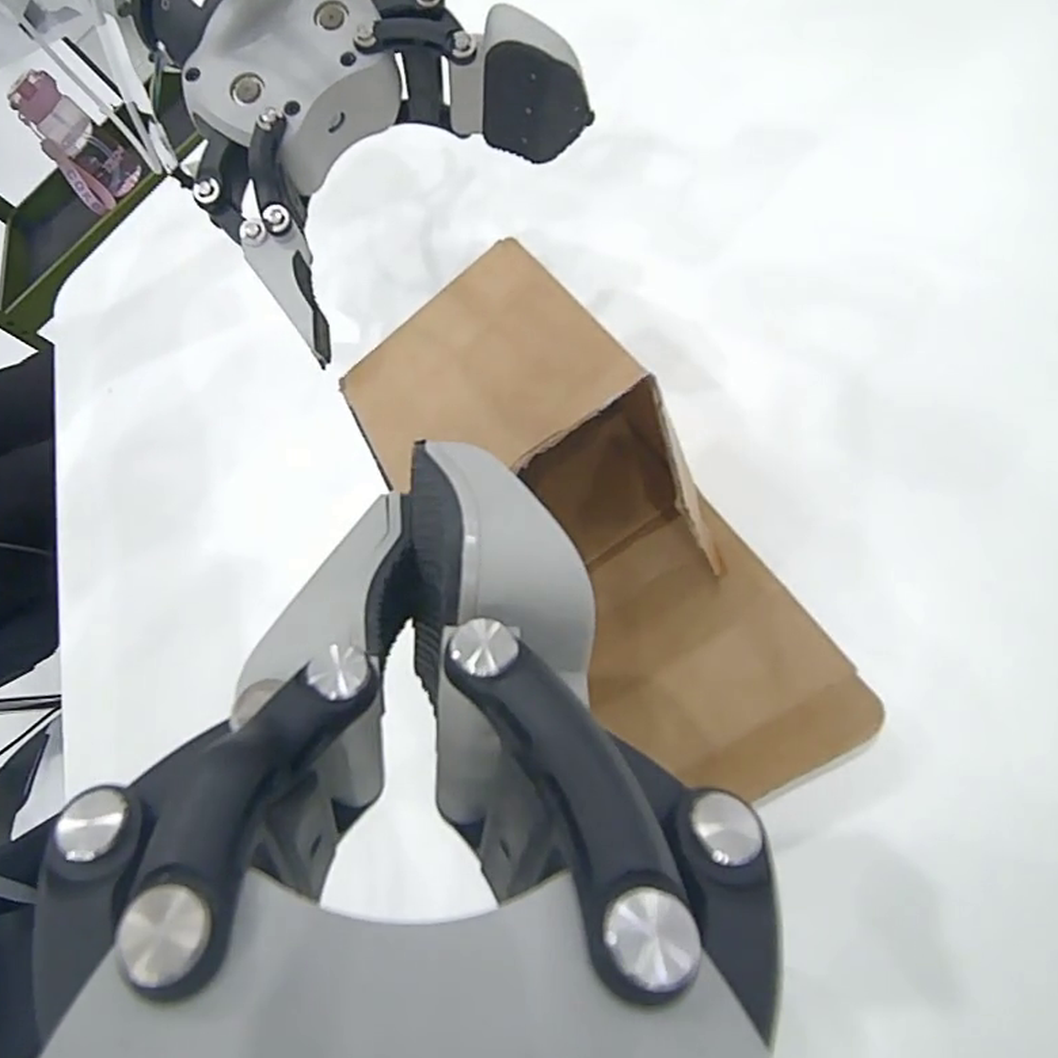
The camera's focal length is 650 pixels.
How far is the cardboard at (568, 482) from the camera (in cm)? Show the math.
Real size ≈ 19.7 cm
Endpoints: (417, 312), (820, 765)
Size in the image = √((820 − 417)² + (765 − 312)²) = 606 px
Depth = focal length × real size ÷ size in the image = 650 × 19.7 ÷ 606 = 21.1 cm
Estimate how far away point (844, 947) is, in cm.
17.5
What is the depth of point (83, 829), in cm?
6.5
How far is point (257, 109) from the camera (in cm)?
22.0
